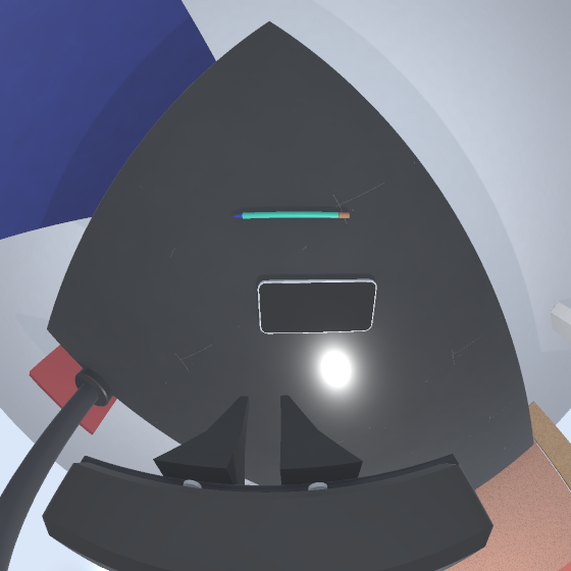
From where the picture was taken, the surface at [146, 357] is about 0.380 m away.
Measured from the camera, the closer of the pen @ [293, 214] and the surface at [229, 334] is the pen @ [293, 214].
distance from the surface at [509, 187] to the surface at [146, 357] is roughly 1.666 m
